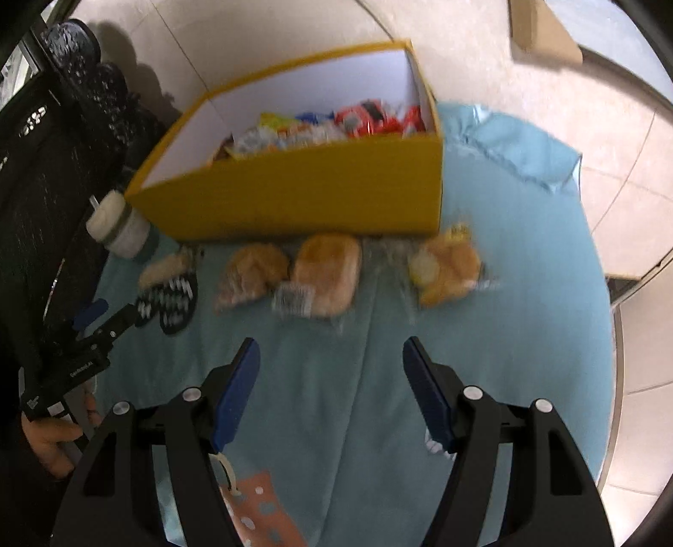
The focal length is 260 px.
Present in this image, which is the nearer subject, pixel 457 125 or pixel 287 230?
pixel 287 230

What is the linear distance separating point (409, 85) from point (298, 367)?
35.5cm

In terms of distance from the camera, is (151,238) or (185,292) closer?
(185,292)

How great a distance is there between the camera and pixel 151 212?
0.784 feet

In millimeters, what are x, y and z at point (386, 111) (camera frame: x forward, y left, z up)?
(242, -54, 175)

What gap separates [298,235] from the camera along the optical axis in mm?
251

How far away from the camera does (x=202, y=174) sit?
0.583 feet

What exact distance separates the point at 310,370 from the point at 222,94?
1.340ft

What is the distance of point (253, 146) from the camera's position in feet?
0.878

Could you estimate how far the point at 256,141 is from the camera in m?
0.269

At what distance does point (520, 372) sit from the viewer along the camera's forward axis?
0.154m

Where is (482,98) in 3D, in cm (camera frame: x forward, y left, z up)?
(27.1, -21.1, 25.2)

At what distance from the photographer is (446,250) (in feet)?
0.640

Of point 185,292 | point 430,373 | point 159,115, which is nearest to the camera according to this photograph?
point 430,373

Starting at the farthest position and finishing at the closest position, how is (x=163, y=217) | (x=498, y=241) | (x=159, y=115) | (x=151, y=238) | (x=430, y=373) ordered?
(x=159, y=115) → (x=151, y=238) → (x=163, y=217) → (x=498, y=241) → (x=430, y=373)

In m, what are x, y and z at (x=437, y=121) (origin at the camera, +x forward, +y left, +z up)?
(0.130, -0.061, 0.092)

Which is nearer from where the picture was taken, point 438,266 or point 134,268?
point 438,266

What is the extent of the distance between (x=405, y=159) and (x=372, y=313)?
0.123m

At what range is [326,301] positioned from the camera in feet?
0.602

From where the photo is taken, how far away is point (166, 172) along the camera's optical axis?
0.904 ft

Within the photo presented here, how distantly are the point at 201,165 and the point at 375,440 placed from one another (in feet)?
1.345

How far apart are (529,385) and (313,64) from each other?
1.372ft

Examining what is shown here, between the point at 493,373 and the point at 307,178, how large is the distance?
198mm
